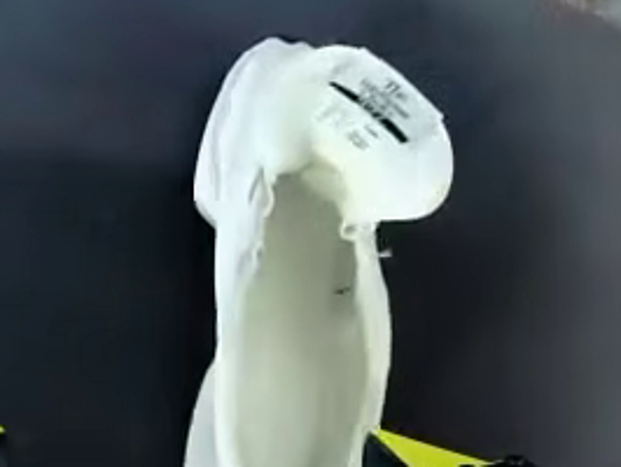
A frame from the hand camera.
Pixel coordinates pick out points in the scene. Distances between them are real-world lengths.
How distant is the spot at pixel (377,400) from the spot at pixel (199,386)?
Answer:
11.4 centimeters
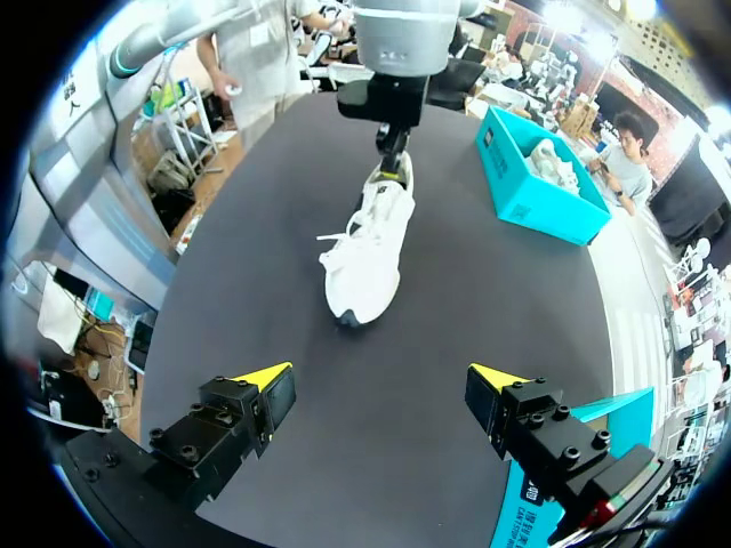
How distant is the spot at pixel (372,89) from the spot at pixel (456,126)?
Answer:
61.7 centimeters
